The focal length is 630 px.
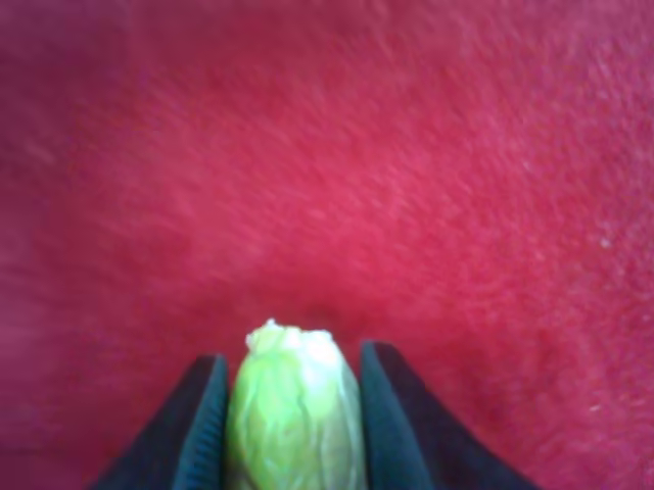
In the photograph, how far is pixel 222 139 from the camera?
0.485 feet

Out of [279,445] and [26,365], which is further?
[26,365]

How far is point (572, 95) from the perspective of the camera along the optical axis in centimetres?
13.9

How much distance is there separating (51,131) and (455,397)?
0.378ft

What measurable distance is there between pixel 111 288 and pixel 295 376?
0.06 meters

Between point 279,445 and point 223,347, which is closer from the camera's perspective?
point 279,445

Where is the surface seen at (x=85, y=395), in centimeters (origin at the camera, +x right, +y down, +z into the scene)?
(-6.2, 3.5, 15.8)

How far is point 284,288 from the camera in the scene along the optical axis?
0.490 feet

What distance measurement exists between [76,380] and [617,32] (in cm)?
15.1

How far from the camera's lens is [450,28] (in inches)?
5.57

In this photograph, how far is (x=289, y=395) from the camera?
0.11 metres

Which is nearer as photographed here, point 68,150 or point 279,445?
point 279,445

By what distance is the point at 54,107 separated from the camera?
152mm

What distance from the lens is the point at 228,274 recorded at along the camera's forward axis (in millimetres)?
151

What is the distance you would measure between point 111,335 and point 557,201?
0.11 m

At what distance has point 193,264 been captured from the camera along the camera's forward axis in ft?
0.50

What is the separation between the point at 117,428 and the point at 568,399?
4.31 inches

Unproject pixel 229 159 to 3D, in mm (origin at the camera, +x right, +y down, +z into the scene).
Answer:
(-24, -23, 148)

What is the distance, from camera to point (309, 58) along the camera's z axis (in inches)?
5.71

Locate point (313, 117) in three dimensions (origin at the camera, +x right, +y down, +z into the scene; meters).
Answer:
(-0.004, -0.032, 0.145)

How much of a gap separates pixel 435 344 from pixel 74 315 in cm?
8.9
